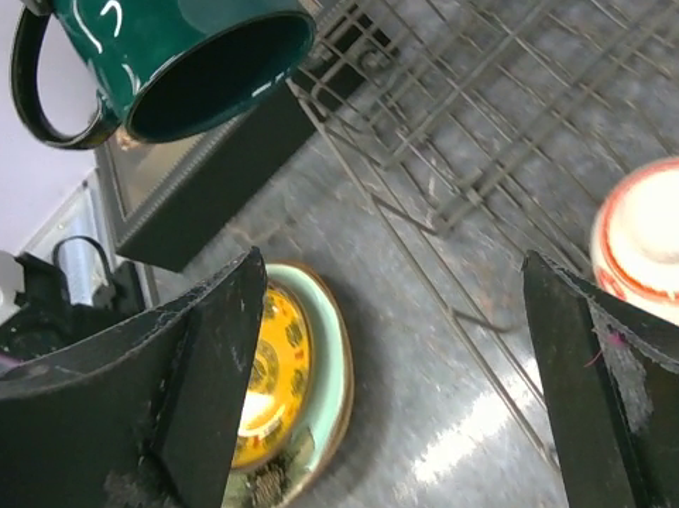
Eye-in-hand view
Q1. If the robot picked up the dish rack at (531, 76) and set it down at the glossy dark green mug, would the object move farther from the camera or closer to the camera?
A1. closer

Q2. From the viewpoint of the camera, is the glossy dark green mug to the right or left of the dish rack at (531, 76)?
A2. left

